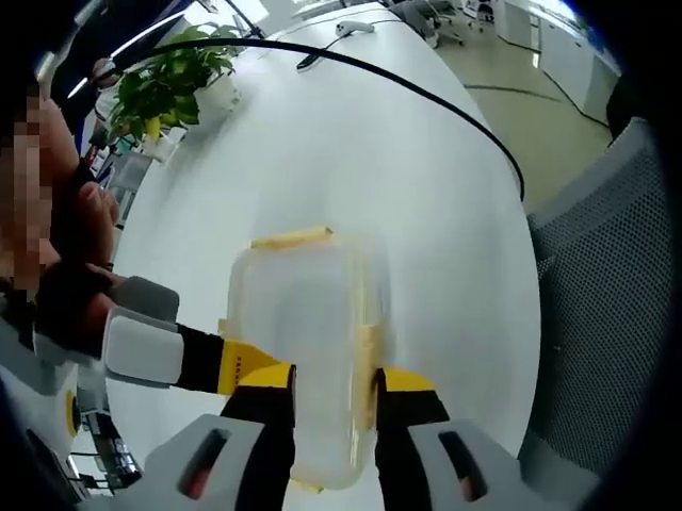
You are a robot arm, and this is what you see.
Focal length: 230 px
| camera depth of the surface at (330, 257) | 22.0 cm. |
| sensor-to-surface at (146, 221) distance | 48.8 cm. |
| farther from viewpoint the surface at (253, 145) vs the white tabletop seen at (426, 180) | The surface at (253, 145). |
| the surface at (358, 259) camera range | 20.9 cm. |
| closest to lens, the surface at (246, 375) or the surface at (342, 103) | The surface at (246, 375). |
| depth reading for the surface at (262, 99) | 40.7 cm. |
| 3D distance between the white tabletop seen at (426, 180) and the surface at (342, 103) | 20.4 cm. |
